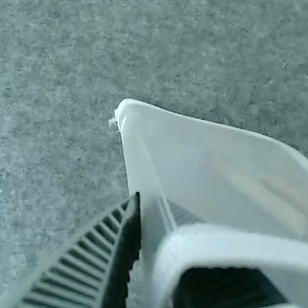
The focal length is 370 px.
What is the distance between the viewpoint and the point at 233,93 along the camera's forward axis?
0.286 meters

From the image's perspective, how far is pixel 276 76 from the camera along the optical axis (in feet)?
0.949

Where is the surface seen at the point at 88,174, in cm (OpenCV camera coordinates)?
(-4.8, 1.5, 27.3)

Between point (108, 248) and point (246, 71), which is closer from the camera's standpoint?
point (108, 248)

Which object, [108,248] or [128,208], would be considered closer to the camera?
[108,248]

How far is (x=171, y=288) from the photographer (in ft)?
0.315

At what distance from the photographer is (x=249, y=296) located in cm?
8.3

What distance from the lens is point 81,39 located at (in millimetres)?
298

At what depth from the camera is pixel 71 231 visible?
264mm

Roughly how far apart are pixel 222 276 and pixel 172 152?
166mm

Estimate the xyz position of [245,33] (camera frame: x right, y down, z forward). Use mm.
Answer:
(74, -97, 298)

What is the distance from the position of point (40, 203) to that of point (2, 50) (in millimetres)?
123

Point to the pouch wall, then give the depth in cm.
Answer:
(279,191), 23.4 cm

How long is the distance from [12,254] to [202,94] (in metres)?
0.179

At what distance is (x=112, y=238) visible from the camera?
11.1 centimetres

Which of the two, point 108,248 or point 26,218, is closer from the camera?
point 108,248

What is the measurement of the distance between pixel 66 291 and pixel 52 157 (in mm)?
196

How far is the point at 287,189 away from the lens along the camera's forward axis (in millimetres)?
237
